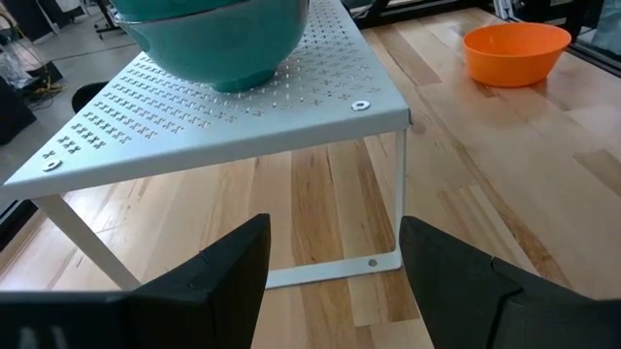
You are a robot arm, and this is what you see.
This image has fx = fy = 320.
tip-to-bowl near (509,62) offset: right: 22.4 centimetres; up: 5.8 centimetres; forward: 30.0 centimetres
